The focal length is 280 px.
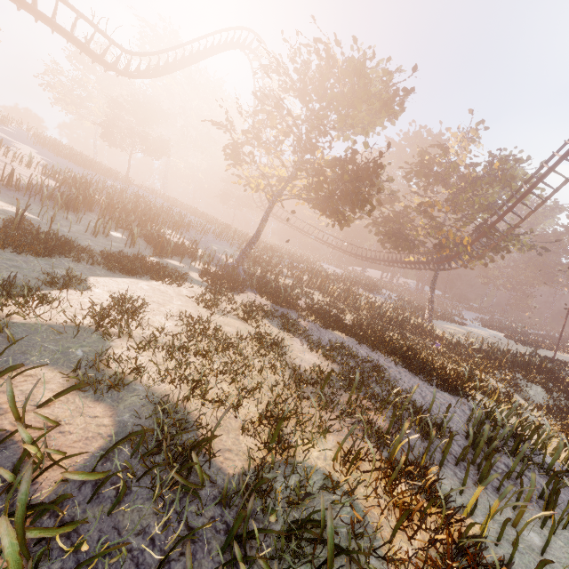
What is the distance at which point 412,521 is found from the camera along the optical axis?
4438mm

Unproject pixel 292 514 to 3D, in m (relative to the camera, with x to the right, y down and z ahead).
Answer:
(0.10, 3.17, 3.92)

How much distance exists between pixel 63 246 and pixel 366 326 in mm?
15807

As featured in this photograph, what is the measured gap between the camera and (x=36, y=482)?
318 cm

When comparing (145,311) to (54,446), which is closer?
(54,446)

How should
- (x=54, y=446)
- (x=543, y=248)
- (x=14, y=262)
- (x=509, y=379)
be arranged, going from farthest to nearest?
(x=543, y=248)
(x=509, y=379)
(x=14, y=262)
(x=54, y=446)

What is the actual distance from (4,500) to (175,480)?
167cm

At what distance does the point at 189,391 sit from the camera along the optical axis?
5.36m

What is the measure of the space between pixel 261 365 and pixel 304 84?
15.3 m

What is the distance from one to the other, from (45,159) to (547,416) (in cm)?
4143

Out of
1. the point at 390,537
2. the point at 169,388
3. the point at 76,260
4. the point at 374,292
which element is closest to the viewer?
the point at 390,537

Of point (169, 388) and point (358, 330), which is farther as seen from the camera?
point (358, 330)

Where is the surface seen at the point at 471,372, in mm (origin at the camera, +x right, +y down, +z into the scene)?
(10587, 4954, 16094)

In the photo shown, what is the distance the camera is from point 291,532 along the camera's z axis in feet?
11.5

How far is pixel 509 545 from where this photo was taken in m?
4.72

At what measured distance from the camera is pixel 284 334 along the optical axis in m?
10.7

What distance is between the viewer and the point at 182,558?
117 inches

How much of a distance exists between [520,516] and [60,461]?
7389 millimetres

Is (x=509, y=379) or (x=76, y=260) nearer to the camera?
(x=76, y=260)

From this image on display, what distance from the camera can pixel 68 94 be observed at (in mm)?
41875

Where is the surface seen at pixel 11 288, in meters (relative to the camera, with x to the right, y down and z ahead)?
(-6.25, 0.09, 6.50)

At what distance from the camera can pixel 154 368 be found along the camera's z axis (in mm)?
6039

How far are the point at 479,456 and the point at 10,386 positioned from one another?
974cm
